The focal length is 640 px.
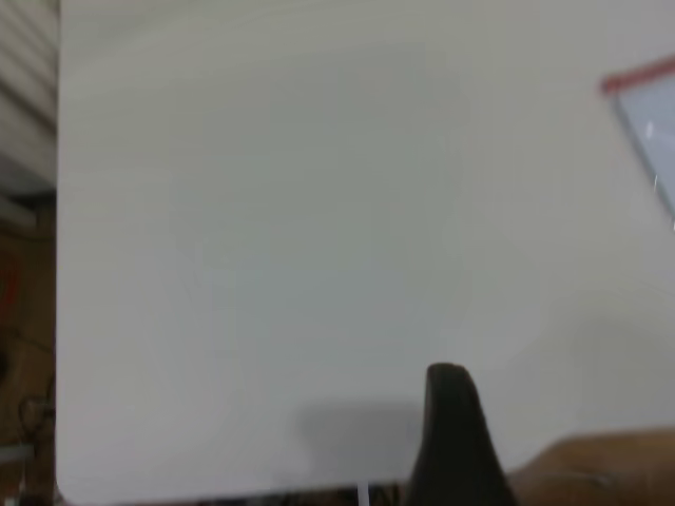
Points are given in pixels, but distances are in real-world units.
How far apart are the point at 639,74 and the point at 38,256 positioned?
56.08 inches

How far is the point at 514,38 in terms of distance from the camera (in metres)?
0.623

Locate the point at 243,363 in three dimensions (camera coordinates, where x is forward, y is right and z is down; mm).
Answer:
(581, -91, 92)

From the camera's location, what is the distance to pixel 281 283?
23.37 inches

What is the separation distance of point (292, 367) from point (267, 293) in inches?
2.82

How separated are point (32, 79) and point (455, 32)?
0.472 m

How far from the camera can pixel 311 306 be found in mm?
586

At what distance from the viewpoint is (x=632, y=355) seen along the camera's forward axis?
0.550 meters

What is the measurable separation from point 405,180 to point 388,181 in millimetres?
16

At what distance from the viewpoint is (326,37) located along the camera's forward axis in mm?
644

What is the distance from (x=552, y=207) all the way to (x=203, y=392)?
0.354 m

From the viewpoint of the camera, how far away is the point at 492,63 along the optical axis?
2.035 feet

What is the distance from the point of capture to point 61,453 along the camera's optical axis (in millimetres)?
581

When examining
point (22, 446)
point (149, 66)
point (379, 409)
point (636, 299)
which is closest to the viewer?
point (379, 409)

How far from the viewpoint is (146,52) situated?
66.0cm

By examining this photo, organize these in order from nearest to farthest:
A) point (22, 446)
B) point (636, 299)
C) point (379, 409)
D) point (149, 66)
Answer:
point (379, 409) < point (636, 299) < point (149, 66) < point (22, 446)

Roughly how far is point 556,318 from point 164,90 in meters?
0.434

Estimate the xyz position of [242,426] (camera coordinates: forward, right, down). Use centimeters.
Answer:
(56.8, -9.0, 14.6)

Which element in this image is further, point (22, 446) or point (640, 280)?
point (22, 446)

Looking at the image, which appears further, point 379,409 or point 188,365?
point 188,365

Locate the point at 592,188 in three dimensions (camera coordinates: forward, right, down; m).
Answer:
(0.584, 0.222, -0.065)

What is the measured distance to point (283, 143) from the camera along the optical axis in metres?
0.623

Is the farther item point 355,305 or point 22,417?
point 22,417
